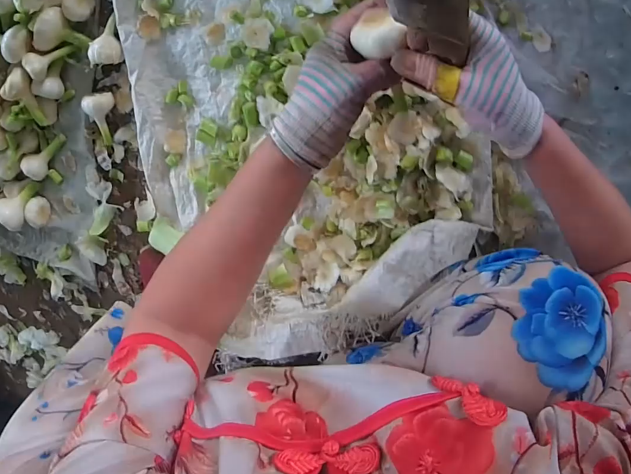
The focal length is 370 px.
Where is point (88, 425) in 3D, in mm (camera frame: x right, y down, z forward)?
(-134, 125, 175)

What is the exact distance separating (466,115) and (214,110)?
1.123 ft

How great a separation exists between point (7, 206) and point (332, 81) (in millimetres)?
584

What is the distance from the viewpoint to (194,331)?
0.904 ft

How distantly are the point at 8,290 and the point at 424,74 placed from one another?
1.001 m

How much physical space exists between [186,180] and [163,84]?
0.143 m

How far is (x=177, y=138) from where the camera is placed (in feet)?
1.552

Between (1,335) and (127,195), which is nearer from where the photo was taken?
(127,195)

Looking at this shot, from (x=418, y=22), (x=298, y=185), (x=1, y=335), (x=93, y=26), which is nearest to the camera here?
(x=418, y=22)

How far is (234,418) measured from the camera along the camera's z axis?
0.197m

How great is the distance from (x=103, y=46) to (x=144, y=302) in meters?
0.356

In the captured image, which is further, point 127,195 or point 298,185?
point 127,195

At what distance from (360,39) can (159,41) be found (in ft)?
1.044

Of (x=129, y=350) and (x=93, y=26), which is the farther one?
(x=93, y=26)

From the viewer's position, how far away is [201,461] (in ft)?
0.578

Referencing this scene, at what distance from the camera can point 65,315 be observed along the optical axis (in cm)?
69.7

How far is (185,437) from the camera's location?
189mm

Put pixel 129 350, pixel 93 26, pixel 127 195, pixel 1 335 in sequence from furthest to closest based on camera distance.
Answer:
pixel 1 335
pixel 127 195
pixel 93 26
pixel 129 350

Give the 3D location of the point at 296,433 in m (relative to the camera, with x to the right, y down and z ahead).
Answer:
(-0.005, 0.123, 0.207)

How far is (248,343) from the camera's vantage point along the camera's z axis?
1.549 feet

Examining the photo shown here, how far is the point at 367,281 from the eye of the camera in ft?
1.422

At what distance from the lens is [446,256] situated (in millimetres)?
460

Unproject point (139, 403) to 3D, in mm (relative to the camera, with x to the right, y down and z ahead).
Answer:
(-104, 109, 195)
